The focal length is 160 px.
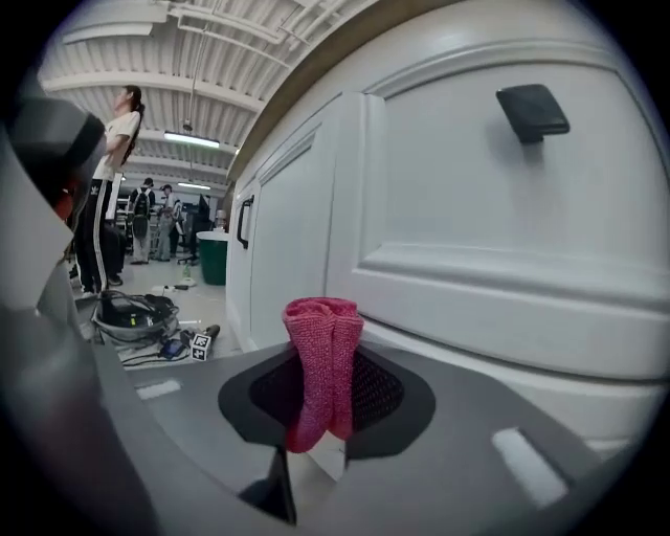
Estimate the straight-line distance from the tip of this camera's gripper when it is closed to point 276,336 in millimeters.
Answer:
145

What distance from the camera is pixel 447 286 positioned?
6.6 cm

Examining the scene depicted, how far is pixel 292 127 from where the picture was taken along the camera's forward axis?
0.210 m

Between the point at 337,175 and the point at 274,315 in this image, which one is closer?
the point at 337,175

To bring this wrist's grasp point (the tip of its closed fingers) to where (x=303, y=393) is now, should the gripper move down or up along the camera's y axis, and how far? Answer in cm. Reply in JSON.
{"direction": "down", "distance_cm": 3.0}

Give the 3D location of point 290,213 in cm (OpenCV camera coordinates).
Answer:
(-5.5, -6.4, 18.8)

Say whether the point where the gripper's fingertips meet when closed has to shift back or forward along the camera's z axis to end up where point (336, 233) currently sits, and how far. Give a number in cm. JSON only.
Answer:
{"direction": "forward", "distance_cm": 2.0}

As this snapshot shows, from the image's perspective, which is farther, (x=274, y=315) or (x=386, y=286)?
(x=274, y=315)

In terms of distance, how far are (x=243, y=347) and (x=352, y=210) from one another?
452 millimetres

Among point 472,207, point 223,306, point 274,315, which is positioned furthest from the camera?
point 223,306

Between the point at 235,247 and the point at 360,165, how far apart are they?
49.4cm

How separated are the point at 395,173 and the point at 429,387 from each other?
0.386ft

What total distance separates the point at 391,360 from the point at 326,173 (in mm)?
158

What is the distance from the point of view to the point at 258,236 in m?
0.284

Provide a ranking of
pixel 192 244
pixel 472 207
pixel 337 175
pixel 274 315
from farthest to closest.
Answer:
pixel 192 244, pixel 274 315, pixel 337 175, pixel 472 207

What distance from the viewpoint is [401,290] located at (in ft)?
0.272

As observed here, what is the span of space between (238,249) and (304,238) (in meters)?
0.357

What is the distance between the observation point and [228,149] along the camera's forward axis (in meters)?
2.701

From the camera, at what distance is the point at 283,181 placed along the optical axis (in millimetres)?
214

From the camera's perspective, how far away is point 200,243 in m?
1.410

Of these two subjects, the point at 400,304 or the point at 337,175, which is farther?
the point at 337,175

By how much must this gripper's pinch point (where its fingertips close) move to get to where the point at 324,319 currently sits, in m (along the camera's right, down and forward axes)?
(0.001, -0.023, -0.023)

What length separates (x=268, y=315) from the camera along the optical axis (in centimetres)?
23.7

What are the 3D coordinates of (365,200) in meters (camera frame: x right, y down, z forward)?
(0.022, -0.045, 0.107)

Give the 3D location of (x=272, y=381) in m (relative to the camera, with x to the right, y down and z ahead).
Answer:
(-0.030, 0.057, 0.063)

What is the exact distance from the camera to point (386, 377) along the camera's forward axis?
0.209 feet

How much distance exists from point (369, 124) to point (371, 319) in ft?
0.494
